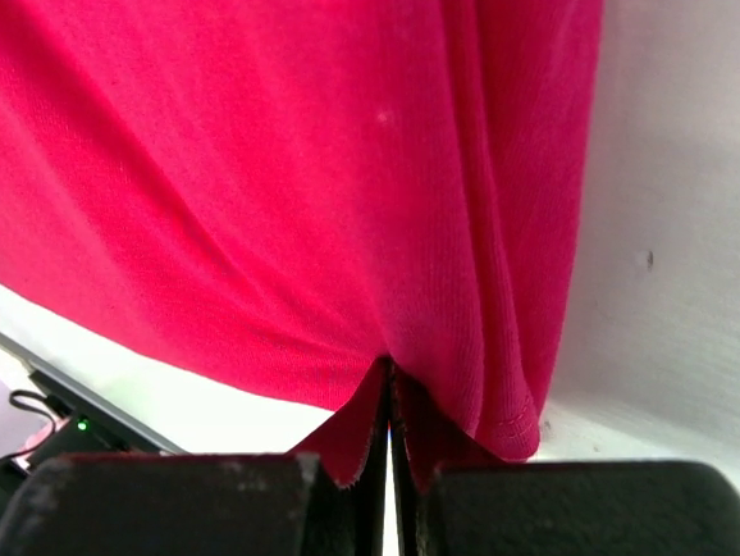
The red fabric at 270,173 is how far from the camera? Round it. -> The red fabric at 270,173 appears at a camera distance of 0.12 metres.
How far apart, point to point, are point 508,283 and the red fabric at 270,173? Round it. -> A string stretched from point 508,283 to the red fabric at 270,173 would measure 0.06 metres.
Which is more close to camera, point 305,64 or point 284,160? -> In the comparison between point 305,64 and point 284,160, the closer to the camera is point 305,64.
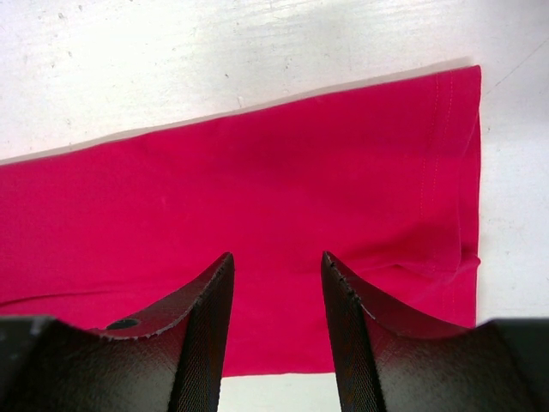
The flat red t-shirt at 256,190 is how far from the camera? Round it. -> The flat red t-shirt at 256,190 appears at a camera distance of 0.22 metres.
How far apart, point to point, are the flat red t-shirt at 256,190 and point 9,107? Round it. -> A string stretched from the flat red t-shirt at 256,190 to point 9,107 would measure 0.17 metres.
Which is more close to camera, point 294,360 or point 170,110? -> In the comparison between point 294,360 and point 170,110, the closer to the camera is point 170,110.
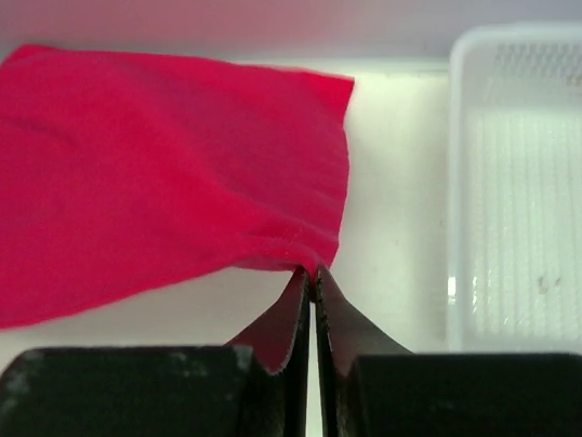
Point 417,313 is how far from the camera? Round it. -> Point 417,313 appears at a camera distance of 0.46 metres.
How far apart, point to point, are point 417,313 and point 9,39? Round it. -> A string stretched from point 417,313 to point 9,39 would measure 0.62 metres.
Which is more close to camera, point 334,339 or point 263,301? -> In the comparison between point 334,339 and point 263,301, the closer to the camera is point 334,339.
